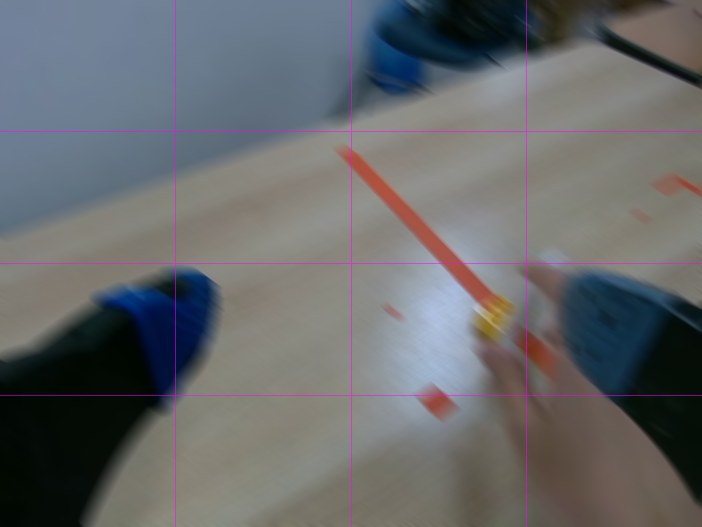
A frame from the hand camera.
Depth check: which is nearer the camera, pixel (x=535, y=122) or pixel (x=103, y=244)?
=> The nearer one is pixel (x=103, y=244).
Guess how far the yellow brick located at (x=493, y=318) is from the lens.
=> I'd say 0.376 m.
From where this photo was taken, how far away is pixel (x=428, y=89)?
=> Pixel (x=428, y=89) sits about 2.056 m away.
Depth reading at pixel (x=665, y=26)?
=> Somewhere near 0.766 m.
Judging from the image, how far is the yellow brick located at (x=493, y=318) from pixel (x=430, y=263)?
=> 0.087 m or so.
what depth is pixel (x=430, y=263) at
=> Its depth is about 0.431 m.
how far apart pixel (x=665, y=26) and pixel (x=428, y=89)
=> approx 1.377 m
